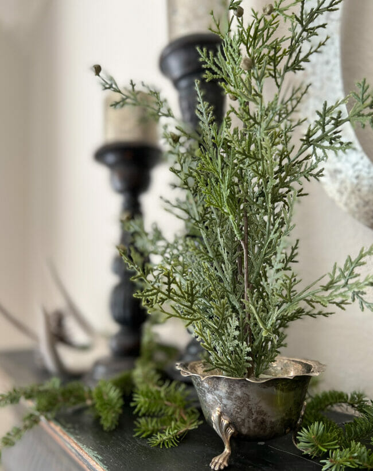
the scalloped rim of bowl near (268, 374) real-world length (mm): 138
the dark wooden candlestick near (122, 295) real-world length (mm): 332
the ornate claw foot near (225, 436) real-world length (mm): 52
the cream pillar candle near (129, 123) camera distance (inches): 36.5
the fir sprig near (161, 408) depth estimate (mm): 655
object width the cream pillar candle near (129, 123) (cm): 8.3
